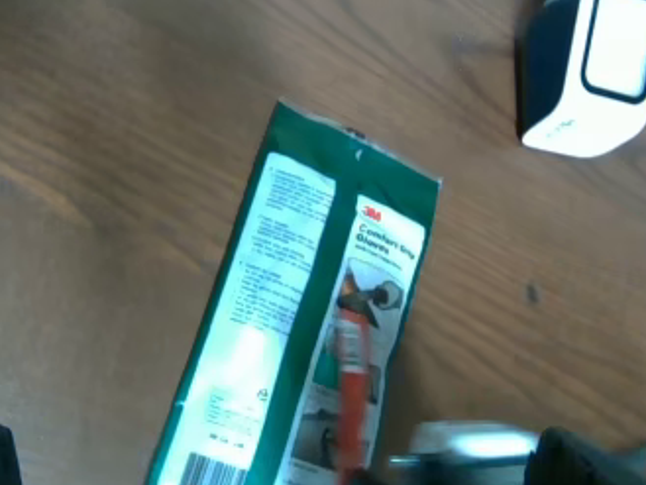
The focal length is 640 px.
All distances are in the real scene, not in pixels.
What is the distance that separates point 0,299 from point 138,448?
0.379ft

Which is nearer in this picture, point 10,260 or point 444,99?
point 10,260

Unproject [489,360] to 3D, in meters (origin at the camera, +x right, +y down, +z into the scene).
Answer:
(0.121, 0.087, 0.482)

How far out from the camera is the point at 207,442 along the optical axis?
0.368m

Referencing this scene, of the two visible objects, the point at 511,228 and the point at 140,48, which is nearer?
the point at 140,48

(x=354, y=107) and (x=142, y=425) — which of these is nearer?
(x=142, y=425)

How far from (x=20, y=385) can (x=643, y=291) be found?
0.494 m

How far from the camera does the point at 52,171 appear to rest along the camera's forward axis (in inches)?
14.43

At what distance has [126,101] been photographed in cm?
39.4

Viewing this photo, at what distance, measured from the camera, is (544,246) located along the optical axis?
1.725 feet

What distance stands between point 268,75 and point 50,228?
182 mm

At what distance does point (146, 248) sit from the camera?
38.4 centimetres

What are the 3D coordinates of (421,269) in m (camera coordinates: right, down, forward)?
(0.069, 0.020, 0.469)

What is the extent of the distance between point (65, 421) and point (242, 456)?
0.339 feet

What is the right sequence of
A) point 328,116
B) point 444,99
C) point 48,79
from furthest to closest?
point 444,99
point 328,116
point 48,79

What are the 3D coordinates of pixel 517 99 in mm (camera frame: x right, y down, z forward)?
(160, -119, 543)

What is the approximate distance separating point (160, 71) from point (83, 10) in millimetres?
61

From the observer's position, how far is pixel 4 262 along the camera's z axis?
346mm

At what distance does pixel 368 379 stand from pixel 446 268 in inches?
4.41

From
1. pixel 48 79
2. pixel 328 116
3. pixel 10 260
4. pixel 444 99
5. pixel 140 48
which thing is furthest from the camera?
pixel 444 99

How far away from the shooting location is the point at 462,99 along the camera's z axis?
517mm

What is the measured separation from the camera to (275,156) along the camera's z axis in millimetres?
428

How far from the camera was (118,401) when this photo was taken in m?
0.361
